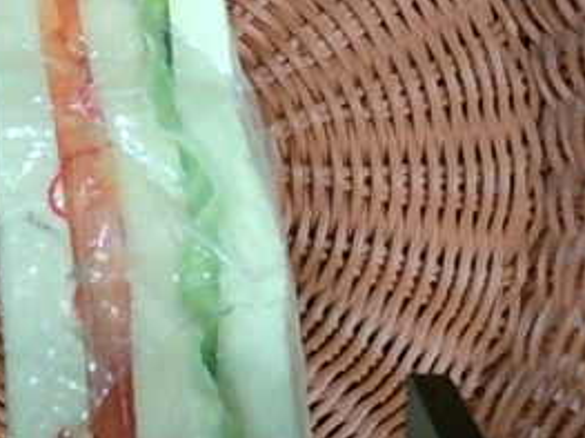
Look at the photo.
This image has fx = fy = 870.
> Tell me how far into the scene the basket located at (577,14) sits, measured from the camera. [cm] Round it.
21 centimetres
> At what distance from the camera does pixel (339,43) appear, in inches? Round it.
9 inches
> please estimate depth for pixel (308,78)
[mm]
218 millimetres
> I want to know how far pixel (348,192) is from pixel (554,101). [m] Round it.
0.06 metres
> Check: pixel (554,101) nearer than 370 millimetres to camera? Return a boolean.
True
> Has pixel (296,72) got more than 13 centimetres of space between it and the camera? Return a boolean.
True
